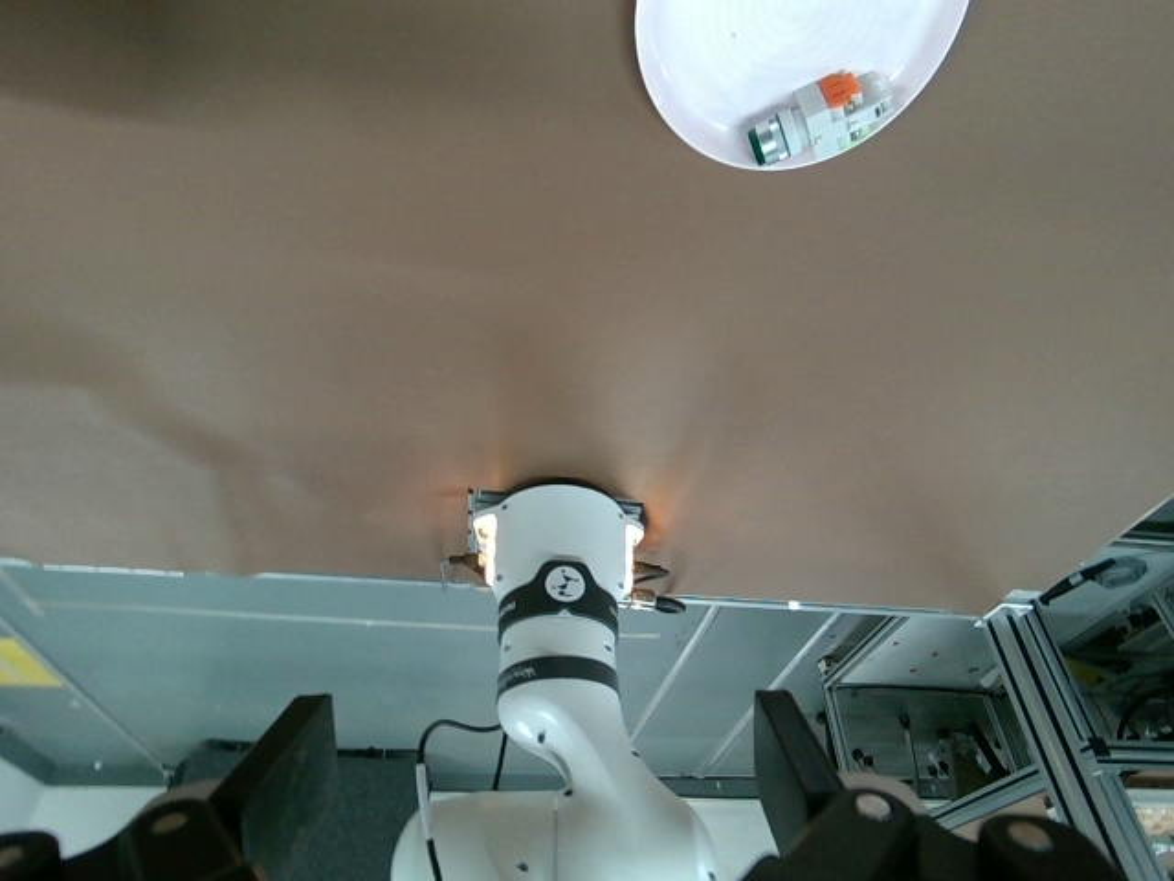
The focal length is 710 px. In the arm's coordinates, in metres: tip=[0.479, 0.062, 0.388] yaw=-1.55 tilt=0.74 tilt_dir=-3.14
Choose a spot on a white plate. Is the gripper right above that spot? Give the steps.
White plate: pixel (723, 63)
Where the gripper would land: (570, 48)
Offset right in the picture ≈ 0.092 m
Offset up in the picture ≈ -0.009 m
Picture right, in the arm's axes = (cos(yaw), sin(yaw)) = (cos(-1.55), sin(-1.55)) = (0.021, -1.000)
Picture up, in the arm's axes = (-sin(yaw), cos(yaw)) = (1.000, 0.021)
Move = offset right · picture right + offset up · picture up = 0.092 · (0.021, -1.000) + (-0.009) · (1.000, 0.021) = (-0.007, -0.092) m
Goal = tip + move = (0.479, 0.062) + (-0.007, -0.092) = (0.472, -0.030) m
Distance to move = √((-0.007)² + (-0.092)²) = 0.092 m
Lined up (within 0.02 m)? 0.092 ≥ 0.02, so no
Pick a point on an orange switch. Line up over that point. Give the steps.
Orange switch: pixel (837, 87)
Where the gripper would land: (570, 48)
Offset right in the picture ≈ 0.160 m
Offset up in the picture ≈ -0.017 m
Picture right, in the arm's axes = (cos(yaw), sin(yaw)) = (cos(-1.55), sin(-1.55)) = (0.021, -1.000)
Picture up, in the arm's axes = (-sin(yaw), cos(yaw)) = (1.000, 0.021)
Move = offset right · picture right + offset up · picture up = 0.160 · (0.021, -1.000) + (-0.017) · (1.000, 0.021) = (-0.014, -0.160) m
Goal = tip + move = (0.479, 0.062) + (-0.014, -0.160) = (0.465, -0.098) m
Distance to move = √((-0.014)² + (-0.160)²) = 0.161 m
Lined up before the move (within 0.02 m)? 0.161 ≥ 0.02, so no
